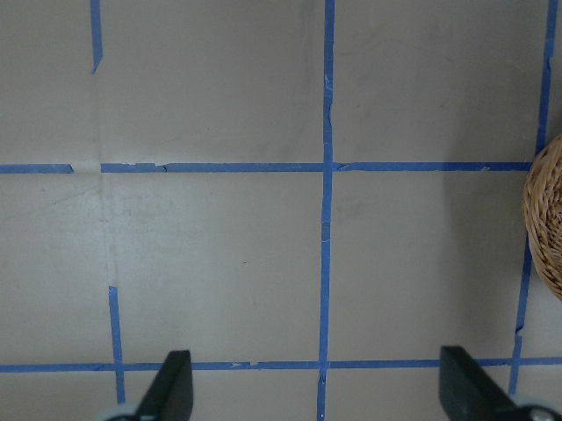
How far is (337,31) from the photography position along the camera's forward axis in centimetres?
42.6

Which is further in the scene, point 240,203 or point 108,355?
point 108,355

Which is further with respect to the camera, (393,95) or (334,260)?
(334,260)

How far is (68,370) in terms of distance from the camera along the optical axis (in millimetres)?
487

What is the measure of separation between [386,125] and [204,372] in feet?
1.173

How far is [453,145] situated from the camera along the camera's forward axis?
450 mm

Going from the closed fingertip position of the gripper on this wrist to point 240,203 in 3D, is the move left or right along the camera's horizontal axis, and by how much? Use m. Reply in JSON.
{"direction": "left", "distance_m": 0.059}

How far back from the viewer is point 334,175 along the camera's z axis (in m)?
0.453

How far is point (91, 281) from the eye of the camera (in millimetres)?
469

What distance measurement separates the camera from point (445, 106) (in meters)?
0.443

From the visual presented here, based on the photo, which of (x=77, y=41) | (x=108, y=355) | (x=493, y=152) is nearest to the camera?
(x=77, y=41)

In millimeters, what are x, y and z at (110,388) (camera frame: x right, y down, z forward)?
(-209, 216, 492)

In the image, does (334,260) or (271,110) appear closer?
(271,110)

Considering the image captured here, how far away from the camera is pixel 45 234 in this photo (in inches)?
18.03

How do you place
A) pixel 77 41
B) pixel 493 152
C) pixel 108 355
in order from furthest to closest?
pixel 108 355
pixel 493 152
pixel 77 41

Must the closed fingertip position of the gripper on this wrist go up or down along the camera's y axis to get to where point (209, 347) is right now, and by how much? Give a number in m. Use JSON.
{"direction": "down", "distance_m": 0.106}

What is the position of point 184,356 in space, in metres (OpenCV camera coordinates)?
(-0.034, 0.050, 0.141)

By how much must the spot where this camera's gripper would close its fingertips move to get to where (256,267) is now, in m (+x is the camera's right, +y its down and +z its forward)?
(-0.042, 0.007, 0.309)

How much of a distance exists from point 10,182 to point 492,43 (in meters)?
0.543

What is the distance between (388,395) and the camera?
1.649 ft

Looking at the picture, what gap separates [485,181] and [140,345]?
0.441m

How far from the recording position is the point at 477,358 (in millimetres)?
497

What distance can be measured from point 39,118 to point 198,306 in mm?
269

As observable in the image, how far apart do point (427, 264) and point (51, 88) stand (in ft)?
1.499

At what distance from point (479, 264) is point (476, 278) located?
17 millimetres

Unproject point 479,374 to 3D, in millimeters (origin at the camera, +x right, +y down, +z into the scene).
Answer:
(59, 49, 122)

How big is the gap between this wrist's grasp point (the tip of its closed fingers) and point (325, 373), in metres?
0.365
